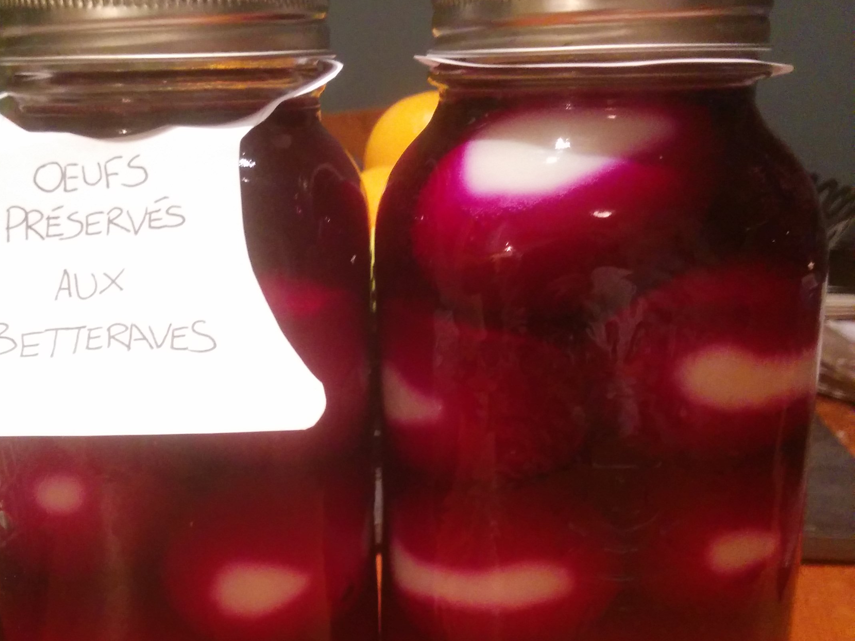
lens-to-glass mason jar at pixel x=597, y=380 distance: 322 millimeters
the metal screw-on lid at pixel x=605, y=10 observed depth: 307 millimeters
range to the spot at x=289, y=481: 337 millimeters
